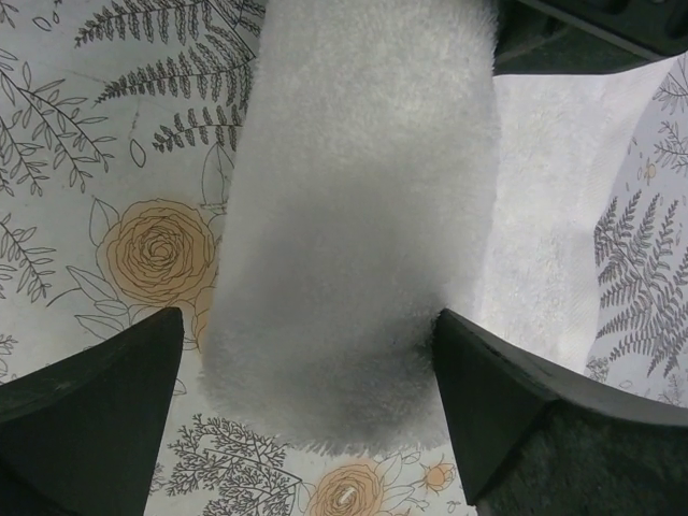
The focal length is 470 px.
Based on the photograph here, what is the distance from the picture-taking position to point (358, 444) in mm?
149

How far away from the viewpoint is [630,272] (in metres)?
0.294

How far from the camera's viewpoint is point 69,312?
0.153 metres

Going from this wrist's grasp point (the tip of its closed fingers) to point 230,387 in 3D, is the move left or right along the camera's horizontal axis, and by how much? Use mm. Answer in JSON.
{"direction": "left", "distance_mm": 23}

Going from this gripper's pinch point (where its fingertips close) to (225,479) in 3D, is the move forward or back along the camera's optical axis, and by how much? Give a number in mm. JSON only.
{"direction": "forward", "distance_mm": 42}

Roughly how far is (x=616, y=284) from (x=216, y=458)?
0.811 feet

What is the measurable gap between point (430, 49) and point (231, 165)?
0.083m

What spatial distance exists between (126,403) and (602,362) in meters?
0.287

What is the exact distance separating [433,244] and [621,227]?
0.651ft

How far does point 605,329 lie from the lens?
11.51 inches

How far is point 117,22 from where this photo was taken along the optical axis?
14.6 centimetres

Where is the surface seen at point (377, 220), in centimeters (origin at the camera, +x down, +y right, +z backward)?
(-1.0, 0.9, -13.3)

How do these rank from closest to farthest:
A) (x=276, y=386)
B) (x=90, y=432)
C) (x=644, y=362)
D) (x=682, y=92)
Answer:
(x=90, y=432) < (x=276, y=386) < (x=682, y=92) < (x=644, y=362)

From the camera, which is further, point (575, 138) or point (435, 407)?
point (575, 138)

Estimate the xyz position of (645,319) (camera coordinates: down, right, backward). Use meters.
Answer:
(0.040, 0.191, -0.310)

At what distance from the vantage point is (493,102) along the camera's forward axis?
0.134 m

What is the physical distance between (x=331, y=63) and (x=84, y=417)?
10.0 cm

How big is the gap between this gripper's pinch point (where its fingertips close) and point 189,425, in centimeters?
7.4

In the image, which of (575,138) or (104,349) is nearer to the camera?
(104,349)

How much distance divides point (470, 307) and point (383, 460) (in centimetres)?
11.5

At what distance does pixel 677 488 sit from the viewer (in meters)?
0.057

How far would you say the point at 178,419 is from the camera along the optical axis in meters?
0.177

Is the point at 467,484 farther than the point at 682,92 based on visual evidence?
No

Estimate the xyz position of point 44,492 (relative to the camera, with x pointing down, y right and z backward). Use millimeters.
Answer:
(37, -48, -69)

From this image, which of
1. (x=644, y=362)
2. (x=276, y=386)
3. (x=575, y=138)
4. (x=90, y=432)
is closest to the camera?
(x=90, y=432)

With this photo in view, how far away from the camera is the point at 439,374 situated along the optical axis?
0.468ft

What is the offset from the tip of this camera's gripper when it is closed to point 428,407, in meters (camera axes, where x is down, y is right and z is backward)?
(0.029, 0.039, -0.001)
